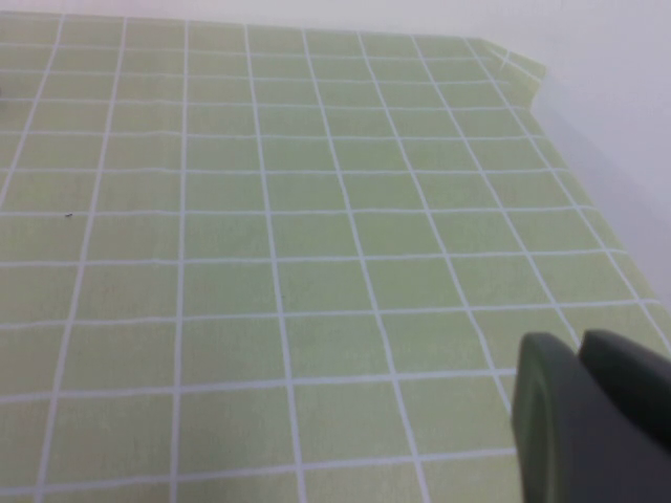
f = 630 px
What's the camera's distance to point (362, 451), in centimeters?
~25.8 centimeters.
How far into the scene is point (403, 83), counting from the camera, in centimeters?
~49.7 centimeters.
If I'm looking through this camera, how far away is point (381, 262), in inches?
~13.5 inches.
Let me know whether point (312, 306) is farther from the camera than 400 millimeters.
No.
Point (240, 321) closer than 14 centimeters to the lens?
No.
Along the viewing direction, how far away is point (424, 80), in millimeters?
~505 millimeters.
